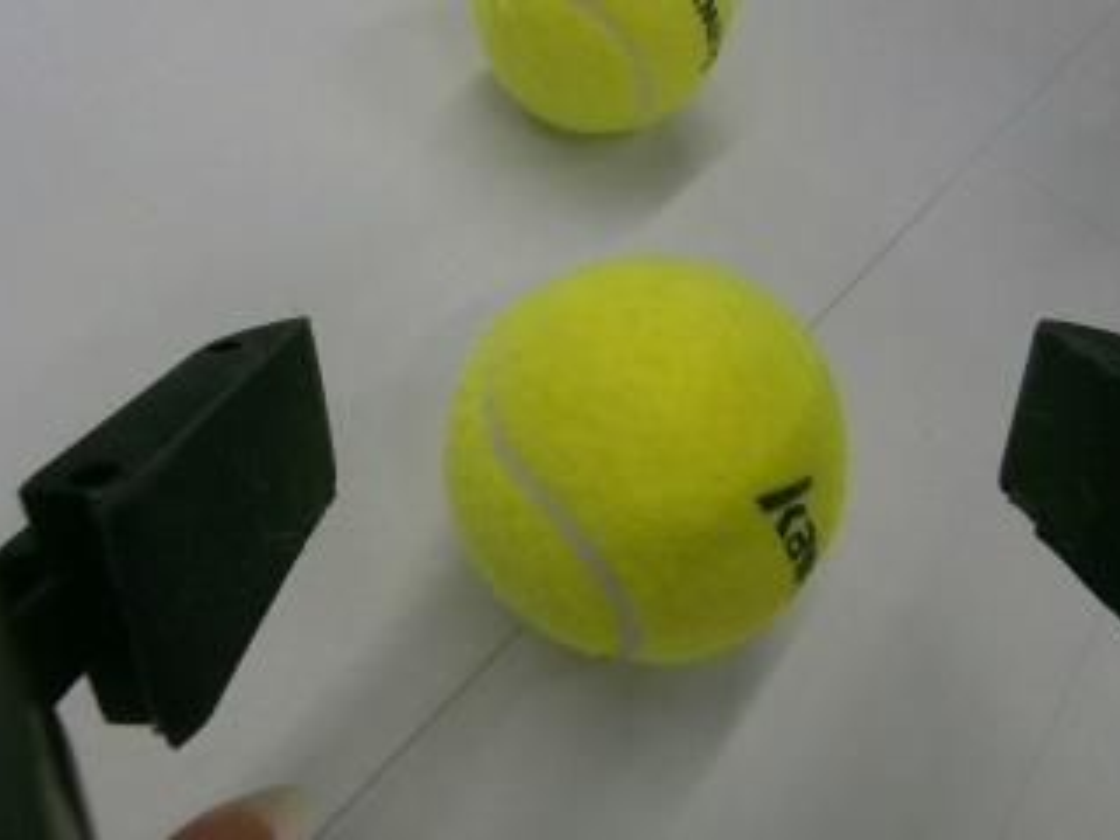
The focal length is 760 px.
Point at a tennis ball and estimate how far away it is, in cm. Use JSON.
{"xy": [649, 435], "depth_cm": 9.7}
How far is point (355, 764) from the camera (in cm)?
12.7
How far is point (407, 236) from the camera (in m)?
0.184
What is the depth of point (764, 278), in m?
0.198
